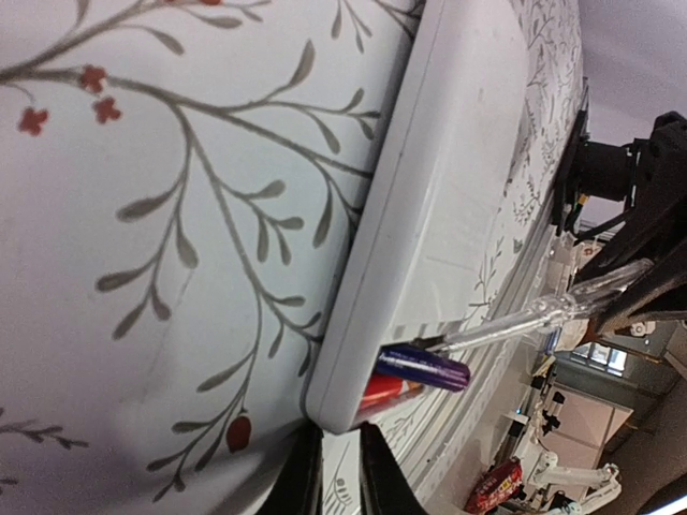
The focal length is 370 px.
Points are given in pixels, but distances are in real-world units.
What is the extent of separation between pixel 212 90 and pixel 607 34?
0.58 meters

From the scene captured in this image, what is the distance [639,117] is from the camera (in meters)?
0.43

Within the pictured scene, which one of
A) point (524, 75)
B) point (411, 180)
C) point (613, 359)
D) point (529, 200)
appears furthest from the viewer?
point (613, 359)

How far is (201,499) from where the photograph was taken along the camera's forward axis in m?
0.07

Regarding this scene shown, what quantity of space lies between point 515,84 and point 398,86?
45 millimetres

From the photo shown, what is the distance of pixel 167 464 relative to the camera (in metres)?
0.06

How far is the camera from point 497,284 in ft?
0.66

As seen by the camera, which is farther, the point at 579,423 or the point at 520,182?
the point at 579,423

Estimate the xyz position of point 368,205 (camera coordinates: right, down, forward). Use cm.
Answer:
(0.6, -1.0, 8.0)

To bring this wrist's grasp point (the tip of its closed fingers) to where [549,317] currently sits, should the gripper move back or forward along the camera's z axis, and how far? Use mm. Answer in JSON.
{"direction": "forward", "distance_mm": 19}

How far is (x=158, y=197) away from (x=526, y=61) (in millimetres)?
120

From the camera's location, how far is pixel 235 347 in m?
0.07

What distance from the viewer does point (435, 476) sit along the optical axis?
21.7 centimetres

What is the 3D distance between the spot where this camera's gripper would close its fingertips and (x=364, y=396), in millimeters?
18

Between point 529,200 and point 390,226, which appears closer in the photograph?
point 390,226

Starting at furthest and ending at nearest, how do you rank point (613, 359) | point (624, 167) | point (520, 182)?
1. point (613, 359)
2. point (624, 167)
3. point (520, 182)

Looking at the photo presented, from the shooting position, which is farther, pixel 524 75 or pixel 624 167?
pixel 624 167

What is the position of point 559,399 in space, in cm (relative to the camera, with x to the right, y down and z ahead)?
(190.9, 128.1, 262.3)

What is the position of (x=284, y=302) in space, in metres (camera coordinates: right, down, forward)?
(-0.012, 0.010, 0.076)

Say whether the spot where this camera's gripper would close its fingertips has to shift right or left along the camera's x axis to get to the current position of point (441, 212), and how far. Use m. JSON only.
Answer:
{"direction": "right", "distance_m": 0.022}

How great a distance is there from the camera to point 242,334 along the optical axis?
0.225 ft

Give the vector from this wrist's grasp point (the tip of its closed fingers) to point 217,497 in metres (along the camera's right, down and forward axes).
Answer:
(-0.030, 0.008, -0.021)

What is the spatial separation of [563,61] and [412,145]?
0.984 ft

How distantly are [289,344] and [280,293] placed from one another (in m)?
0.01

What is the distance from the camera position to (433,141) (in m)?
0.07

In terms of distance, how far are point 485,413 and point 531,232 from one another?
0.17 m

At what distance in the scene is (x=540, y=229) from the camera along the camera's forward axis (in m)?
0.27
